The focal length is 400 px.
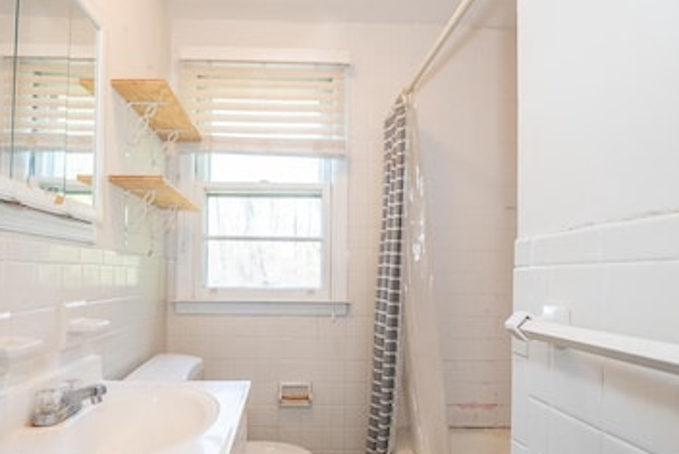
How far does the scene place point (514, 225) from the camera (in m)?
2.12

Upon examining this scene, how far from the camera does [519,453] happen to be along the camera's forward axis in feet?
2.40

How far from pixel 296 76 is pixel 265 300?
1.12m

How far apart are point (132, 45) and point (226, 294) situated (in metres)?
1.10

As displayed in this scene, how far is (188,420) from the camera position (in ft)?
3.18

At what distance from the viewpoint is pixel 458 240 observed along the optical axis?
2107mm

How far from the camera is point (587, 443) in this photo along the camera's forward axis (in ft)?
1.92

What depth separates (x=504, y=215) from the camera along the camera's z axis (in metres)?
2.15

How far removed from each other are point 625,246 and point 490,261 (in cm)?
159

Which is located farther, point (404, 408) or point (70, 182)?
point (404, 408)

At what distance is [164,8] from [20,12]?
3.88ft

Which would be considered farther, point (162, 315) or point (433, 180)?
point (433, 180)

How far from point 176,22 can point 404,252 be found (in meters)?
1.59

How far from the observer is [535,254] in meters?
0.74

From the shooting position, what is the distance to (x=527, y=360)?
0.74 m

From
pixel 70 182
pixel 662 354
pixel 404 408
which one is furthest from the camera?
pixel 404 408

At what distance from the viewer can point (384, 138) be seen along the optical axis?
2.07m

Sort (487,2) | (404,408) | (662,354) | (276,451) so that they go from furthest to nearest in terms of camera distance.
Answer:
(487,2) > (404,408) > (276,451) > (662,354)

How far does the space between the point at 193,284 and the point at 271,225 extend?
0.48 meters

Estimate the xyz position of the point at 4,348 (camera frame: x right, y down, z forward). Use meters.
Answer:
(-0.66, 0.24, 0.69)

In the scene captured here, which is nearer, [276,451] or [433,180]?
[276,451]

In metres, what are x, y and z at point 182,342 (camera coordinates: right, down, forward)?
(-0.78, 0.58, 1.82)

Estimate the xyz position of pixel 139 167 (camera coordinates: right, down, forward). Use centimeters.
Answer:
(-80, -22, 154)
